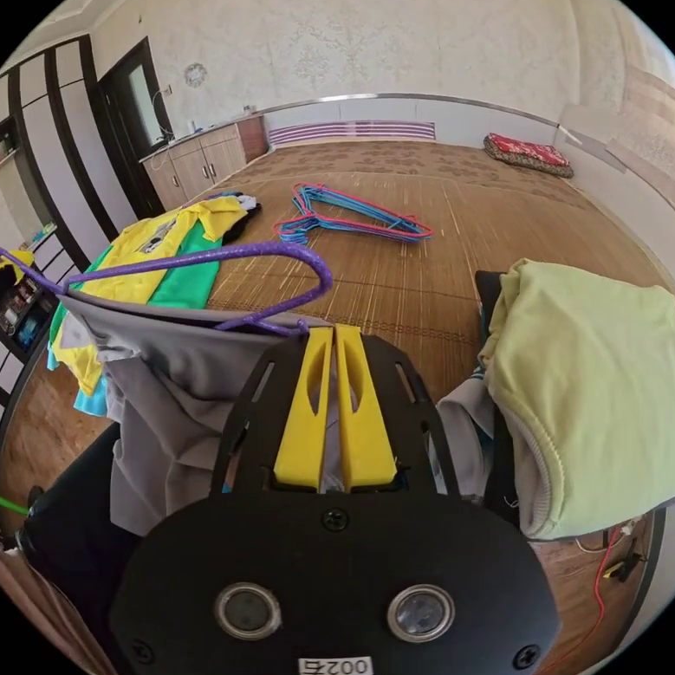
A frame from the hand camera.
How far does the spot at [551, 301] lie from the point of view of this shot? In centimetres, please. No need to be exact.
17 centimetres
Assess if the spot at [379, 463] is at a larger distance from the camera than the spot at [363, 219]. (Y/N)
N
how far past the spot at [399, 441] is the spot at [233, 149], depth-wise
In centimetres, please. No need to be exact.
138 centimetres
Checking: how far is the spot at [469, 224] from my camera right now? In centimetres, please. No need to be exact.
58 centimetres
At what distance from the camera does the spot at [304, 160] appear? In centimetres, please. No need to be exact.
125 centimetres
